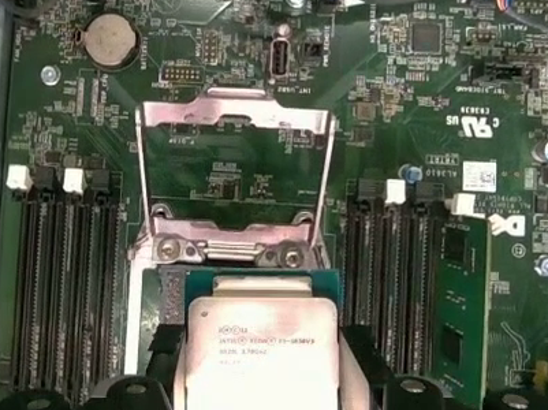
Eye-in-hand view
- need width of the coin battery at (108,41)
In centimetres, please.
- 2.3 cm
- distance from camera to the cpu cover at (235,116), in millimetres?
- 210 mm
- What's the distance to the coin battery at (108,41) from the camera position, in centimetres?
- 20.7 cm
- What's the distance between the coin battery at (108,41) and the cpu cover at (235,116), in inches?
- 2.2 in
